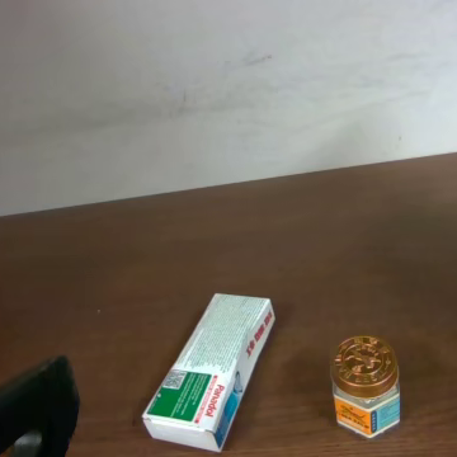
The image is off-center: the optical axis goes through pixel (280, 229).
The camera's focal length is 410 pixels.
**Question:** from the fingertips to the small gold-lidded jar, what's the x, y, z offset in cm? axes are x right, y up, z backward.
**Answer:** 5.0, -4.4, -14.5

